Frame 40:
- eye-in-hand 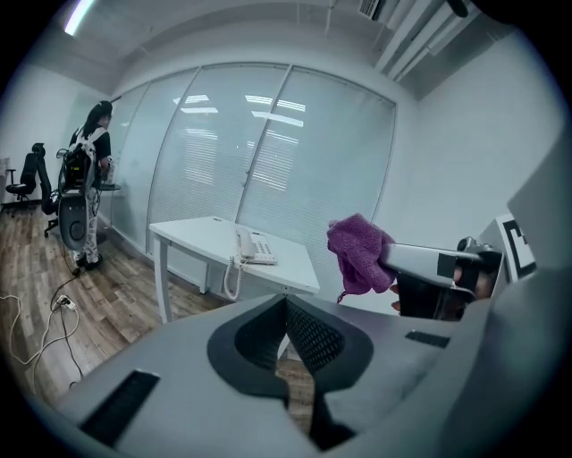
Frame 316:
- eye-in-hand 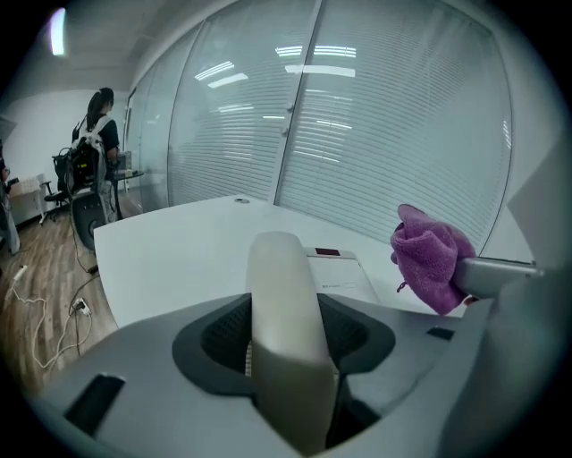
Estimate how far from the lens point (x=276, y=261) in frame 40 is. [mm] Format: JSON {"value_mm": 558}
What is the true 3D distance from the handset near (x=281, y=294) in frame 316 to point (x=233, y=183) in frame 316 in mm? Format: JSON {"value_mm": 725}
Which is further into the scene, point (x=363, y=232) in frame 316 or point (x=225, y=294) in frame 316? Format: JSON {"value": "point (x=363, y=232) in frame 316"}
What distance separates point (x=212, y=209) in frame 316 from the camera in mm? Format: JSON {"value_mm": 434}
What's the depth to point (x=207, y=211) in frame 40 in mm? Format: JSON {"value_mm": 1085}
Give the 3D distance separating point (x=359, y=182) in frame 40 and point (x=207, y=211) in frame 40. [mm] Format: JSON {"value_mm": 1309}
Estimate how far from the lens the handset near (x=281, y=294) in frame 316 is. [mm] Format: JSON {"value_mm": 90}
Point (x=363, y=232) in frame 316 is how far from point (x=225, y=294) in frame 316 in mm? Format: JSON {"value_mm": 562}
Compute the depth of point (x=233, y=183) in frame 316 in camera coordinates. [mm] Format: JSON {"value_mm": 691}
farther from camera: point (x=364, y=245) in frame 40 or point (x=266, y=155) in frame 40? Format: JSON {"value": "point (x=266, y=155) in frame 40"}
